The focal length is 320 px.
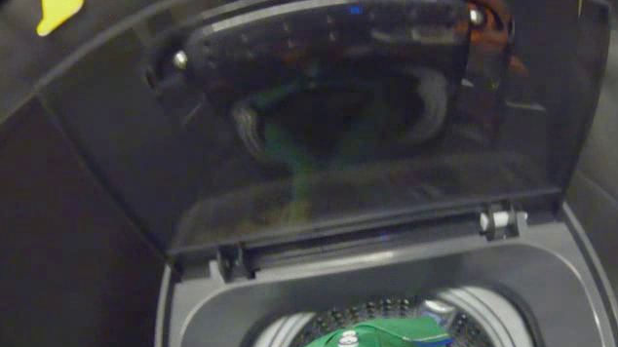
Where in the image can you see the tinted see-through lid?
[359,114]

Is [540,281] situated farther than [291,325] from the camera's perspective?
No

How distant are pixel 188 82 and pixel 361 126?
0.332 ft

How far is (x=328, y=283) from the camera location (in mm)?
221

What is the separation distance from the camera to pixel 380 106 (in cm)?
17.5

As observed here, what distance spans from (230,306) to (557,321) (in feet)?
0.866

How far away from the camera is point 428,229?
0.220 m

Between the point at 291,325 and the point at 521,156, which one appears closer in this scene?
the point at 521,156

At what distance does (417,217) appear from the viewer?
21.8cm

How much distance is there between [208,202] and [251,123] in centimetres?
7.2

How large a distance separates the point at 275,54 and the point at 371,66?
49 mm

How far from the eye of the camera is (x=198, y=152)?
0.625 feet

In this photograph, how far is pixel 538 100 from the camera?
0.163 m

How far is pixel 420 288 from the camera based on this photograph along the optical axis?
0.233 meters

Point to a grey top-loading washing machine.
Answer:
(201, 333)

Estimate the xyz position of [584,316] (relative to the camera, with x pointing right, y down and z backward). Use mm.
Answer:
(192, 102, -139)

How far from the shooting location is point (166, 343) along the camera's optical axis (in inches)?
7.66

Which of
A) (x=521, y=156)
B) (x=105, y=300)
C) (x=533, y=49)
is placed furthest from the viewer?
(x=105, y=300)

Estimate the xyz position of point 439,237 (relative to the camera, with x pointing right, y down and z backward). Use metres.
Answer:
(0.095, 0.051, -0.215)
